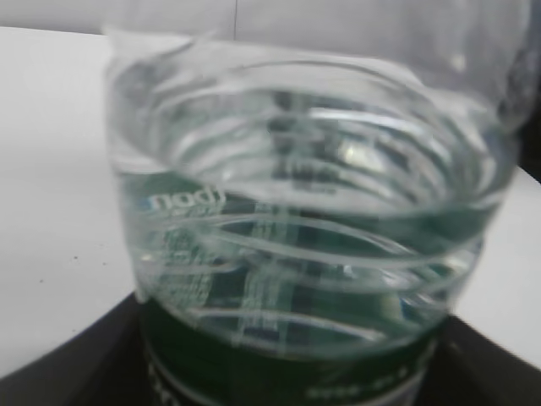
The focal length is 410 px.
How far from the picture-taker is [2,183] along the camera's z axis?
16.8 cm

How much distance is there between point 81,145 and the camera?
204mm

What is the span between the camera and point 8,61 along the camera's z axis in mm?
261

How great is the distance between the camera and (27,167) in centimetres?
18.0

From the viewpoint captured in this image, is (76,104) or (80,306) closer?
(80,306)

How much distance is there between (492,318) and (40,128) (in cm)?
22.0

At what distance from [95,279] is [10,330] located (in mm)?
28

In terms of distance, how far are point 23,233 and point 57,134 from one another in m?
0.073

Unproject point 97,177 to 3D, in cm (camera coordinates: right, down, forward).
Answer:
(-7.8, -0.6, 18.5)

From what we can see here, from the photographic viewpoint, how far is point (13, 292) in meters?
0.128

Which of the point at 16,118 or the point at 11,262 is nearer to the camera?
the point at 11,262

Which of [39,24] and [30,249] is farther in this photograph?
[39,24]

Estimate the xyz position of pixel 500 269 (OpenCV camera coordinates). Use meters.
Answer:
(0.103, 0.035, 0.189)

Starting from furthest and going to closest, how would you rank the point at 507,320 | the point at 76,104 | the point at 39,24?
the point at 39,24
the point at 76,104
the point at 507,320

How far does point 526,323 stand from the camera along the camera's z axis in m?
0.163

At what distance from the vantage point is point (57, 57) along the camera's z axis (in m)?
0.283

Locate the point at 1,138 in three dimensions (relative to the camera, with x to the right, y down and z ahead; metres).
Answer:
(-0.126, -0.025, 0.193)

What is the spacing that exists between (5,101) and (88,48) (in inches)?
4.12

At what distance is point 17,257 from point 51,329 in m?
0.034

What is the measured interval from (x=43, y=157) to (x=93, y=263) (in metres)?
0.073

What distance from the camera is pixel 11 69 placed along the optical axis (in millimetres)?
252

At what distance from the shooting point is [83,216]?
0.532 ft

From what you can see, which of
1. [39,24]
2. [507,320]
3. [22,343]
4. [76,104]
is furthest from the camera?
[39,24]
